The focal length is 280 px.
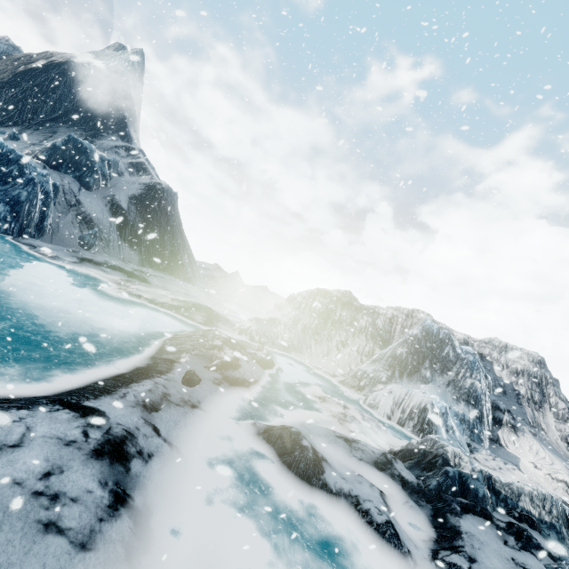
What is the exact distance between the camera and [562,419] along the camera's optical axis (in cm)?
1534

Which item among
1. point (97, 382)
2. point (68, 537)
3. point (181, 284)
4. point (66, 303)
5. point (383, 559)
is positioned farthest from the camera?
point (181, 284)

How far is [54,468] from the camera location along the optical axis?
10.5ft

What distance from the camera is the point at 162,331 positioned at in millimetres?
12031

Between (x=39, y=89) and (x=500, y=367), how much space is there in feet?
190

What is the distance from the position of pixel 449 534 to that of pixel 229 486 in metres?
4.05

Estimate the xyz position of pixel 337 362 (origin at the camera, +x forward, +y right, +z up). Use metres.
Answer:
(17.45, 3.25, -4.77)

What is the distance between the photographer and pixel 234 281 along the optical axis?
153ft

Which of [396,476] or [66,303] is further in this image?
[66,303]

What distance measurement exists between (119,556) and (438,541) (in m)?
5.13

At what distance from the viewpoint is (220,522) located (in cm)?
391

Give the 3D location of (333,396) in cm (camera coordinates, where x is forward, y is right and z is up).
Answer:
(1226, 213, -481)

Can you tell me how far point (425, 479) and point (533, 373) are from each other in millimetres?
15627

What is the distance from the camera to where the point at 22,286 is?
1088 centimetres

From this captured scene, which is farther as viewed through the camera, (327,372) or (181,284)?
(181,284)

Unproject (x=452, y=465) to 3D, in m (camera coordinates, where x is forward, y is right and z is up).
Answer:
(6.75, 3.97, -4.29)

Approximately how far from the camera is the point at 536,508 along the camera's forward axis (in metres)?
6.05

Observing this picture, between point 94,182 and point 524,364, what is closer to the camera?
point 524,364

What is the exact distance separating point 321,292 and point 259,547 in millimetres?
17881

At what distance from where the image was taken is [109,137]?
38719 millimetres

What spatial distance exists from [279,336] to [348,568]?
1354 centimetres

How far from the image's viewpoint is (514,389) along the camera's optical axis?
54.7ft

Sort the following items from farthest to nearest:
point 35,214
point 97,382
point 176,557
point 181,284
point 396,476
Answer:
point 181,284 → point 35,214 → point 396,476 → point 97,382 → point 176,557
